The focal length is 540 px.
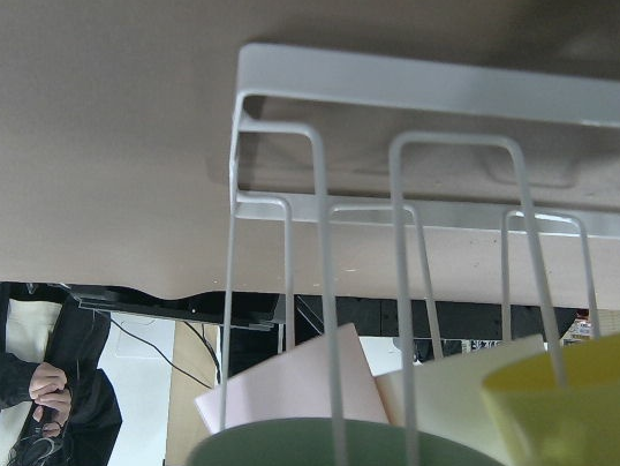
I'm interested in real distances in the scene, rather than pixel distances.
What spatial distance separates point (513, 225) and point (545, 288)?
11.6 centimetres

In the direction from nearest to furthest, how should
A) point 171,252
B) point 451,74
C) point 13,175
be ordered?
1. point 451,74
2. point 13,175
3. point 171,252

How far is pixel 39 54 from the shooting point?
0.488 ft

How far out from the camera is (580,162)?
22.1cm

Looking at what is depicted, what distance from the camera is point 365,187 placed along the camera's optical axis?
256 mm

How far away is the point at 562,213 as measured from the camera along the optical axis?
262 mm

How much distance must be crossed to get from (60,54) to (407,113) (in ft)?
0.352

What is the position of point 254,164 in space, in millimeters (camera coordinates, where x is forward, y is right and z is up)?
(229, -24, 29)

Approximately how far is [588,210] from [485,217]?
0.199 feet

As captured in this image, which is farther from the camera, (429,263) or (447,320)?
(447,320)

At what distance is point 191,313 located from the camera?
2.144 ft

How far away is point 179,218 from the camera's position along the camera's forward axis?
1.045ft

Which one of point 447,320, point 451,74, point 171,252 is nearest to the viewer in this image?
point 451,74

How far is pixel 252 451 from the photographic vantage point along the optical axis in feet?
0.504

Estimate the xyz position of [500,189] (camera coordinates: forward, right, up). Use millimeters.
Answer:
(258, 92, 21)

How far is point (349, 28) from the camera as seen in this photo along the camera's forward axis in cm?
13.5

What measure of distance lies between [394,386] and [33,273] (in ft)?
1.428

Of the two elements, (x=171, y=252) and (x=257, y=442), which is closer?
(x=257, y=442)

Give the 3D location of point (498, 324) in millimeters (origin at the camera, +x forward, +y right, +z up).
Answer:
(712, 248, -121)

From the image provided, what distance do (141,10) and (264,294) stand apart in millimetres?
567

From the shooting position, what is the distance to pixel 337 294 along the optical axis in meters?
0.638

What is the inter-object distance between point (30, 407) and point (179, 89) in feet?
4.750

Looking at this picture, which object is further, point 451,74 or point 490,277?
point 490,277
